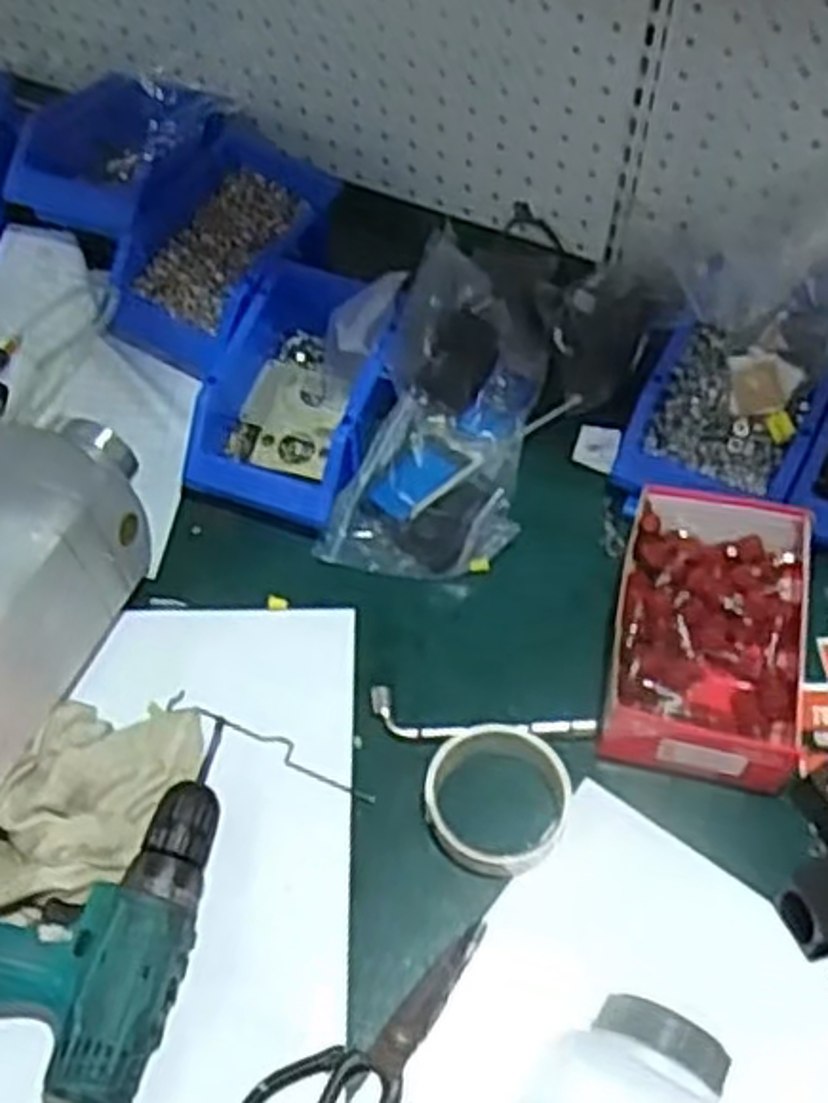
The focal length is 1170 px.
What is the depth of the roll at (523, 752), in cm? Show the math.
Edge pixels: (497, 724), (497, 877)
True size ≈ 9.5 cm
Size in the image = 877 - 724 = 153 px
Depth = focal length * true size / size in the image = 1170 * 9.5 / 153 = 72.6 cm
